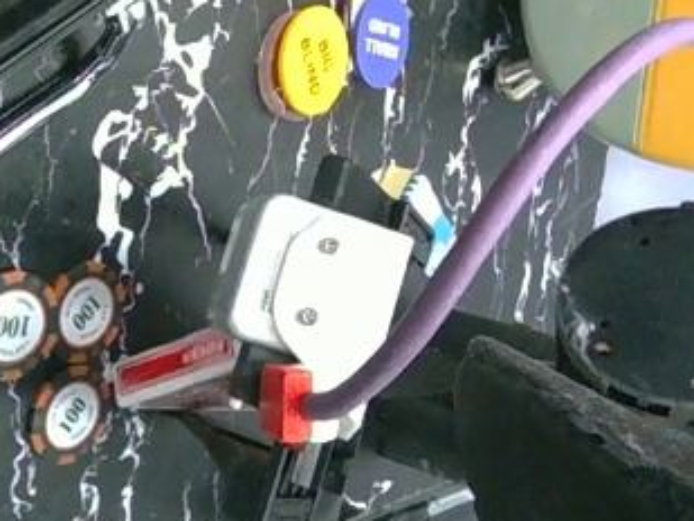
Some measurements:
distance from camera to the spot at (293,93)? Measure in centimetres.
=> 43.3
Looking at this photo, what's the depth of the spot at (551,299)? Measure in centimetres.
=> 76.8
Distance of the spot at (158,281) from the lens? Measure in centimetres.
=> 39.9
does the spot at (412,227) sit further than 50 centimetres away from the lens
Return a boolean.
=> False
